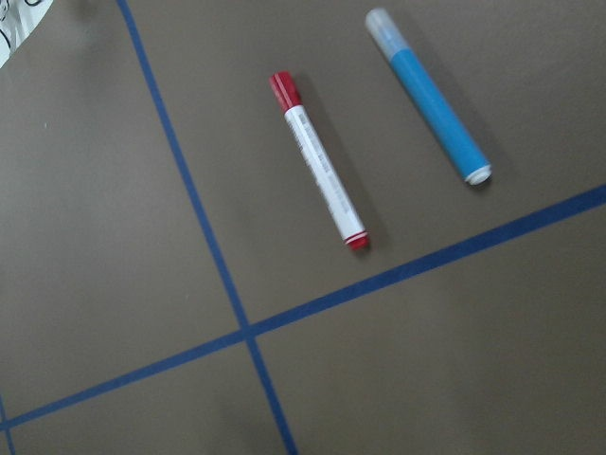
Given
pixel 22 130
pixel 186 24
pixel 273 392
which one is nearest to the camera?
pixel 273 392

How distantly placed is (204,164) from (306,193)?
9.7 centimetres

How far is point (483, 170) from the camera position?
272 mm

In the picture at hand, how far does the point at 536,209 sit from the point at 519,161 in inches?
1.25

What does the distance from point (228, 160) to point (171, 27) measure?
0.436ft

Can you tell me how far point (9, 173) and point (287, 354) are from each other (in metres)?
0.372

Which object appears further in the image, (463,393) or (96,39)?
(96,39)

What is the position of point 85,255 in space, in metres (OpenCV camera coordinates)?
(-0.215, 0.029, 0.431)

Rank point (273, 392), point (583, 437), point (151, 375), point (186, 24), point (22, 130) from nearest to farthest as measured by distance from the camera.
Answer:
point (583, 437)
point (273, 392)
point (186, 24)
point (151, 375)
point (22, 130)

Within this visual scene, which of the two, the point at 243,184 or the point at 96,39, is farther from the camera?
the point at 96,39

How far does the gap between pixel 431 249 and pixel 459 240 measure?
1.9cm

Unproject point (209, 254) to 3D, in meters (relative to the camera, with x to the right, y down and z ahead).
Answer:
(-0.079, 0.024, 0.370)

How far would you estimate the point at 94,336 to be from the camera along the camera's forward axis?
430mm

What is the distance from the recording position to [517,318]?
275 millimetres

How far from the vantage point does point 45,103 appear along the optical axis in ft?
1.477

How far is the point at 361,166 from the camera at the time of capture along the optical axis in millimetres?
314

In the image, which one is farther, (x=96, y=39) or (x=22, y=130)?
(x=22, y=130)

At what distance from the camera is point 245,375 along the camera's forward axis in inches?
14.15

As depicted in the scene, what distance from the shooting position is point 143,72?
0.395 m

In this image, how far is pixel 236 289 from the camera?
36.0cm

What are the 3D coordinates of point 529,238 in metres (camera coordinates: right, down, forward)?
(0.140, 0.008, 0.271)

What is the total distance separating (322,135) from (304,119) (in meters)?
0.017

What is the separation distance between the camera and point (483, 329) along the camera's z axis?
284mm
